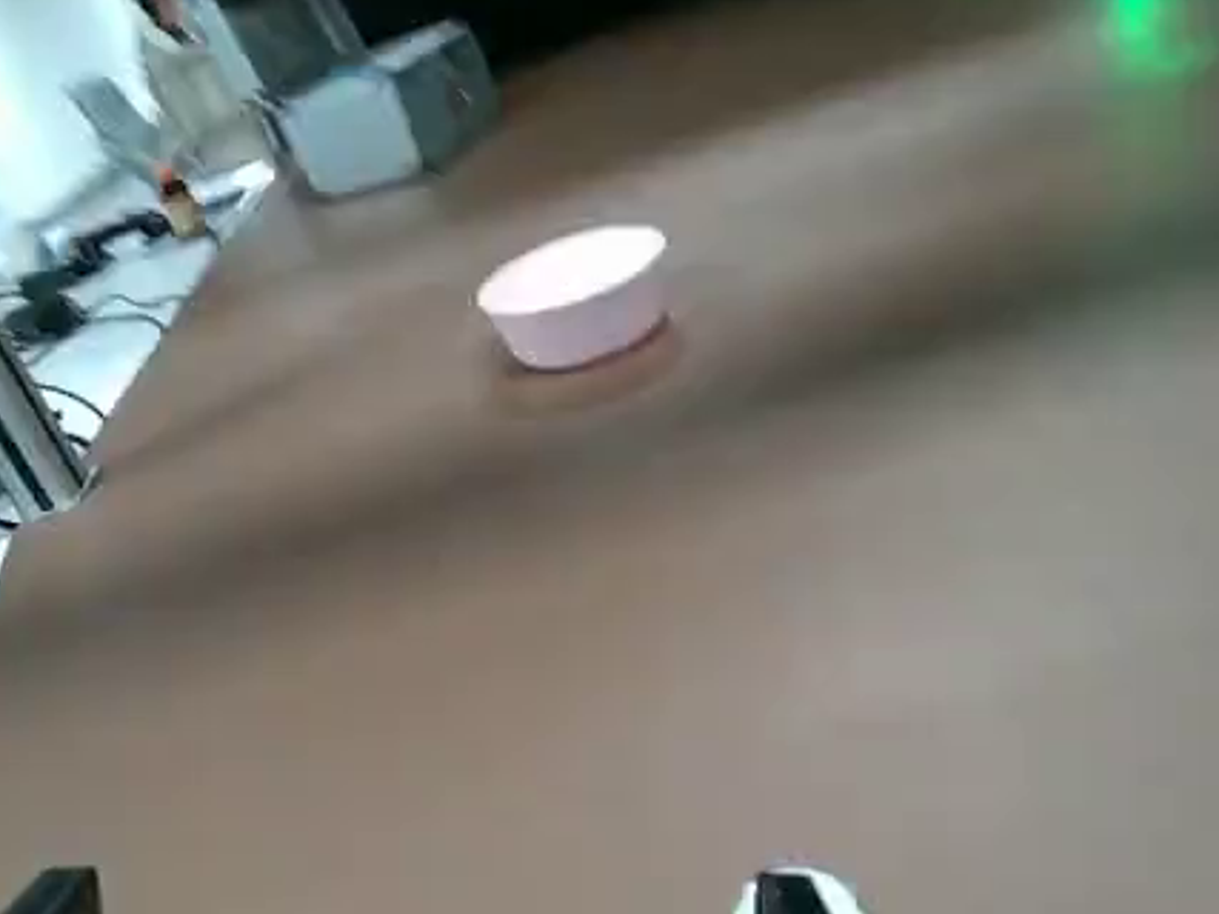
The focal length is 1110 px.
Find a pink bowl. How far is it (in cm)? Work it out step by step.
Position in the image: (569, 304)
Edge pixels: (501, 330), (652, 270)
Span in the image = √((652 − 501)² + (330 − 270)²) = 162 px
True span ≈ 9.6 cm
Depth = focal length × true span / span in the image = 1110 × 9.6 / 162 = 65.8 cm
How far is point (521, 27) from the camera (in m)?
1.722
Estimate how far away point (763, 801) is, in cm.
34.1
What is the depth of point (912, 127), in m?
0.831
